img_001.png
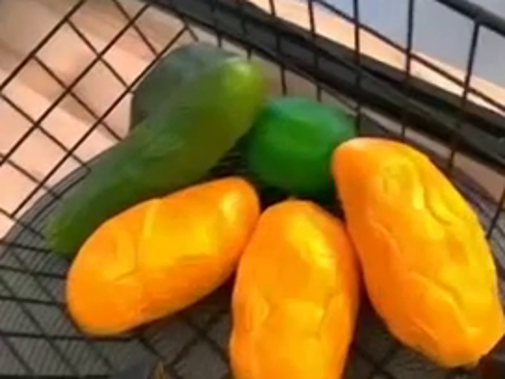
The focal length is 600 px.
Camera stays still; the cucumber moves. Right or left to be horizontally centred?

right

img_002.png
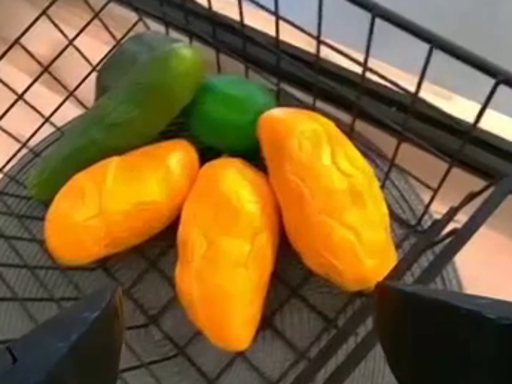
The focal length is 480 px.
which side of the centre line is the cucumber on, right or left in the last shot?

left

